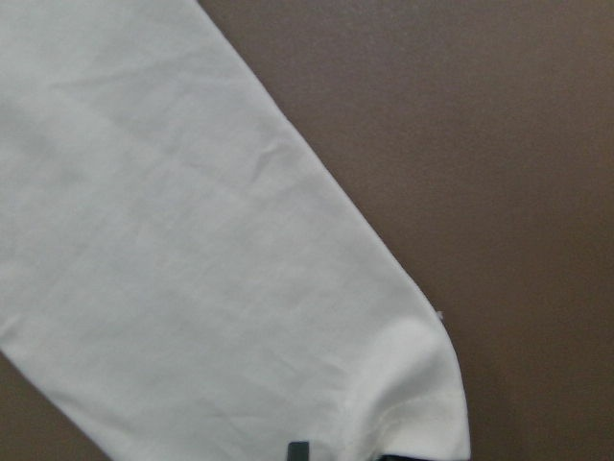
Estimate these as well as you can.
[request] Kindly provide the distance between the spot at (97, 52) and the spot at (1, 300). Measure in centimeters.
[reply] ~9.1 cm
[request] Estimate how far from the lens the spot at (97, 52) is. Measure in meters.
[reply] ~0.150 m
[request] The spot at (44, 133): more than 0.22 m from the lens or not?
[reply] Nope
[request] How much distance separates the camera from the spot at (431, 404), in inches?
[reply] ~5.6 in
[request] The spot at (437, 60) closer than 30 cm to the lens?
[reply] Yep
